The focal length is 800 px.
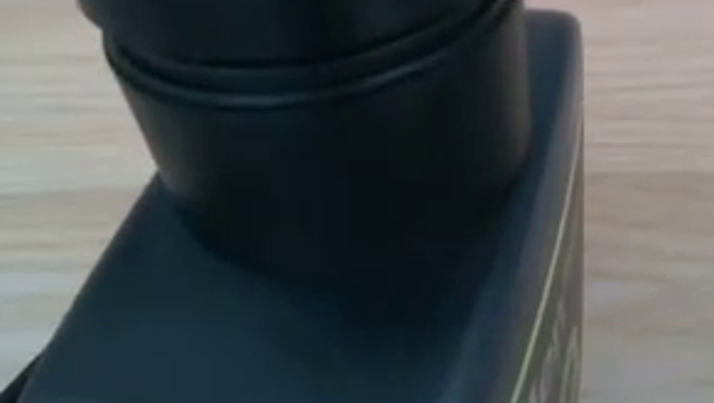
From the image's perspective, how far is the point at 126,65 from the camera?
5.8 cm

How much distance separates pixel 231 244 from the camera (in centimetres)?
6.3

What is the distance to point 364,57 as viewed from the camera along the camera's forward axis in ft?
0.170

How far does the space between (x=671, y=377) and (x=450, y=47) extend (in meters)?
0.129

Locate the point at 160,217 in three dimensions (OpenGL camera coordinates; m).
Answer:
(-0.015, -0.001, -0.069)

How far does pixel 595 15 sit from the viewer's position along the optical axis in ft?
0.827

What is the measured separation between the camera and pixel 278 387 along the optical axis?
0.055 metres

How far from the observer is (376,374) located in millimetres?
54

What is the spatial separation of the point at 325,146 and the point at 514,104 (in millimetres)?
16

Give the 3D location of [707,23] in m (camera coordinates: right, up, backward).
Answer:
(0.108, 0.055, -0.238)

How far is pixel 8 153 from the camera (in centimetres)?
25.6

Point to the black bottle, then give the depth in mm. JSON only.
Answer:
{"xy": [334, 396], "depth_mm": 53}

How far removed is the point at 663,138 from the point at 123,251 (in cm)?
17.3

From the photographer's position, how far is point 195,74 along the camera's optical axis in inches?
2.13

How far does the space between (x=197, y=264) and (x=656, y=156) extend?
16.6cm

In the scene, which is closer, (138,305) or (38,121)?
(138,305)

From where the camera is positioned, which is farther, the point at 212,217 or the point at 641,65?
the point at 641,65

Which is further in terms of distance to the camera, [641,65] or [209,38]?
[641,65]
